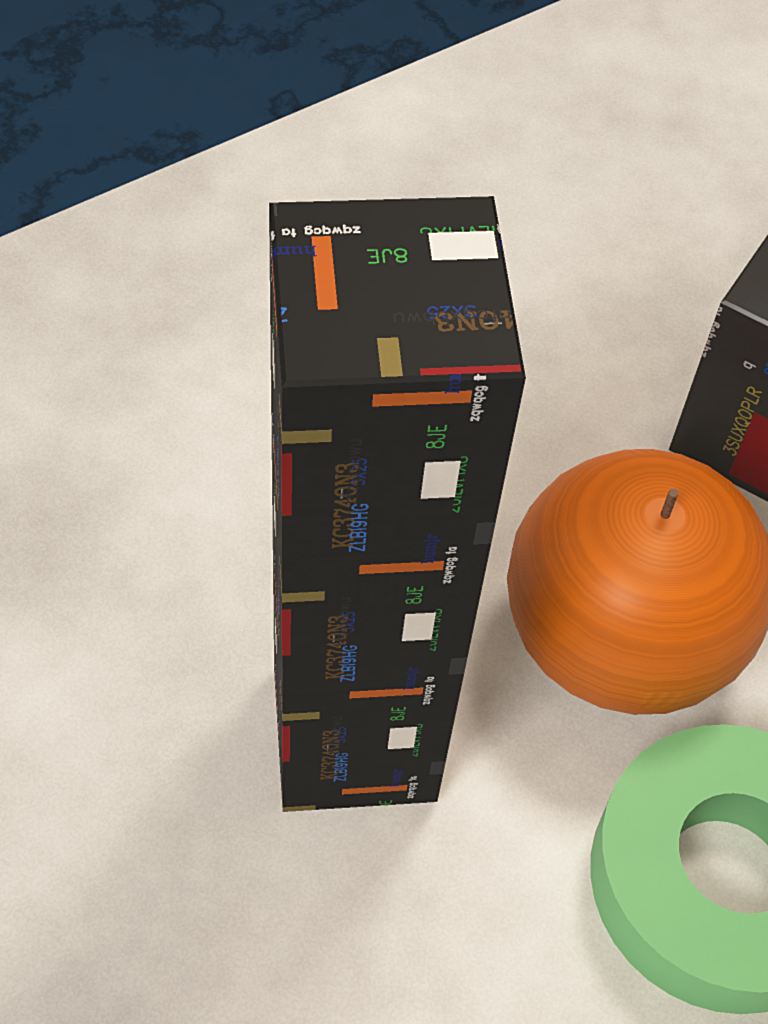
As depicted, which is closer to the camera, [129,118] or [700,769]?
[700,769]

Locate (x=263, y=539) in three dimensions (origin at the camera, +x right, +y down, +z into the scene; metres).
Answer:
(-0.036, 0.008, 0.467)

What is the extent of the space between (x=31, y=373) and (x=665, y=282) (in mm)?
211

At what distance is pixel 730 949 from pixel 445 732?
0.09 m

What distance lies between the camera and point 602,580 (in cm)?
39.5

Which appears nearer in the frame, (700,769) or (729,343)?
(700,769)

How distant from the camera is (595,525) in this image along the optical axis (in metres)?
0.40

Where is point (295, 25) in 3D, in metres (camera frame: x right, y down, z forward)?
(-0.101, -0.555, 1.800)

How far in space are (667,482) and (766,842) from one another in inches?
4.01

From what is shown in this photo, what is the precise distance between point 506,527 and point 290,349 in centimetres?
21.4

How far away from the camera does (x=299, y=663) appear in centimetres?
34.9

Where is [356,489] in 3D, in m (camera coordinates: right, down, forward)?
(-0.005, -0.004, 0.293)

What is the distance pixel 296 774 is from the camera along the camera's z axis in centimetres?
40.0

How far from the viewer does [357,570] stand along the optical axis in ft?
1.04

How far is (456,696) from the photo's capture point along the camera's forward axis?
1.215 ft

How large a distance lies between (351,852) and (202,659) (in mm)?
70

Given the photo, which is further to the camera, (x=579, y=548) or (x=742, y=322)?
(x=742, y=322)

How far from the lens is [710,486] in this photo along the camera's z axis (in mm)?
409

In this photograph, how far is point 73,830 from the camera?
415 mm

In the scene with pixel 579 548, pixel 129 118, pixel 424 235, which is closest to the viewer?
pixel 424 235

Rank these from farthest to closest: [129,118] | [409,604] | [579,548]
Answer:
[129,118] > [579,548] > [409,604]

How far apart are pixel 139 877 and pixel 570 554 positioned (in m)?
0.14

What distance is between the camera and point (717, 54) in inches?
23.41
